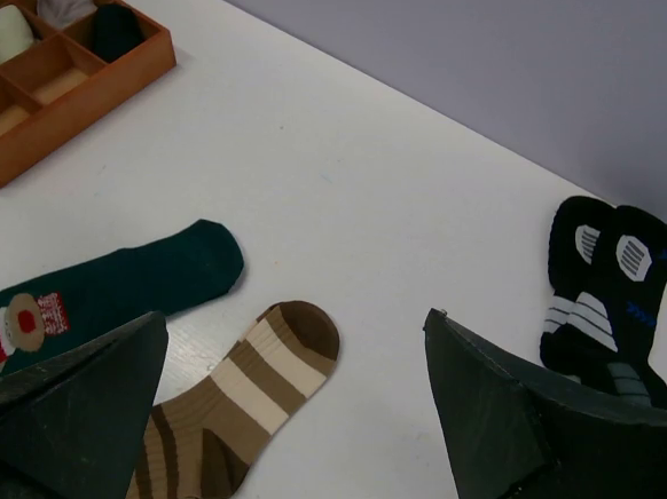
After a left-right flip of the image, is the dark green sock at 31,322 to the left or right of the brown striped sock at 206,435?
right
Starting at the brown striped sock at 206,435 in the picture, which direction, right or left, leads horizontally to the dark green sock at 31,322?
left
